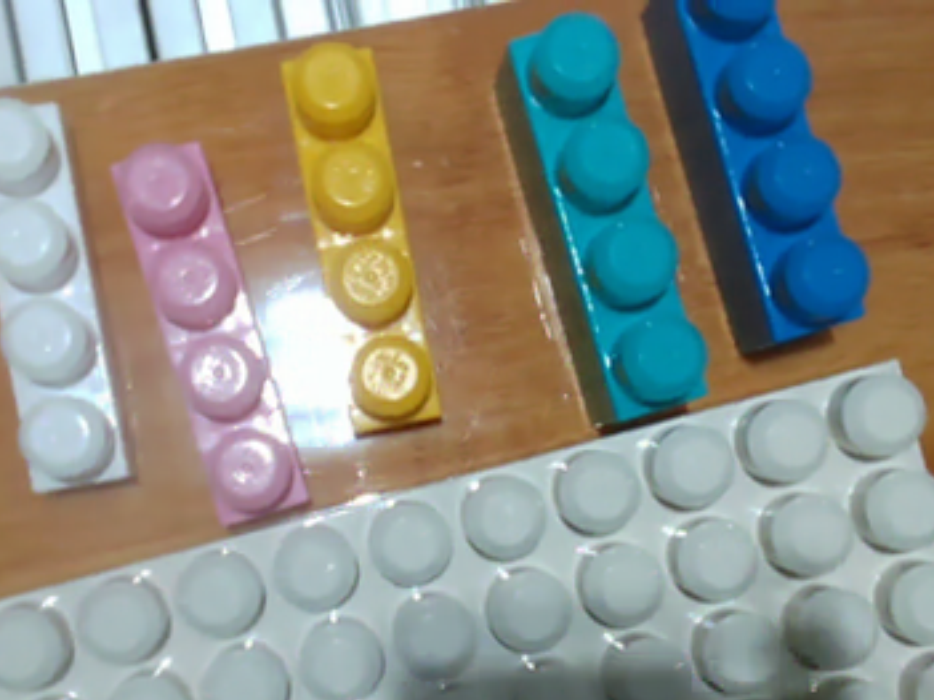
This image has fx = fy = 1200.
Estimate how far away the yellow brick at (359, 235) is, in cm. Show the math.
Actual size ≈ 3.0 cm
Endpoints: (317, 244), (406, 226)
Size in the image = √((406 − 317)² + (244 − 226)²) = 91 px
Distance from the camera = focal length × actual size ÷ size in the image = 1200 × 3.0 ÷ 91 = 39.6 cm
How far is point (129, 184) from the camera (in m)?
0.381
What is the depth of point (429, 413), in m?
0.404
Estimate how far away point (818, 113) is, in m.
0.430
